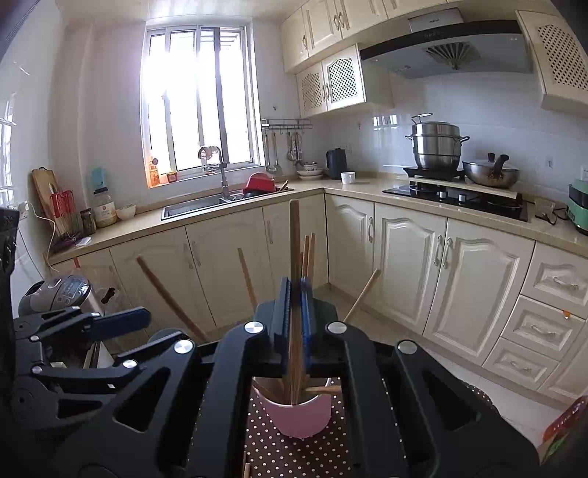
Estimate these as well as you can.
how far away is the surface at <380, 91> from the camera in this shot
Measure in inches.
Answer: about 53.1 inches
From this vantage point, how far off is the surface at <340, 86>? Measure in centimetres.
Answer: about 144.8 centimetres
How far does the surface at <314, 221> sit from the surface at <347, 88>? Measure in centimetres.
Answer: about 101.6 centimetres
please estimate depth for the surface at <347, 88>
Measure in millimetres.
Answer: about 1394 millimetres
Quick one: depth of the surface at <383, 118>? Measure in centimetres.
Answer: about 157.4 centimetres
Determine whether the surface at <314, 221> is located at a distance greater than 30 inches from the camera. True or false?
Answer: true
